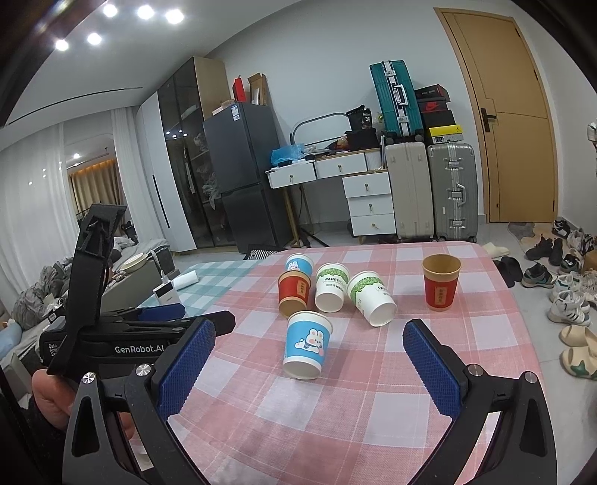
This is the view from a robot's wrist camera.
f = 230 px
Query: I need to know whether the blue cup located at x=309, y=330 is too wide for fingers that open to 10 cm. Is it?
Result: Nope.
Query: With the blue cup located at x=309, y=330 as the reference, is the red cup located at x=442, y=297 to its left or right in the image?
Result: Right.
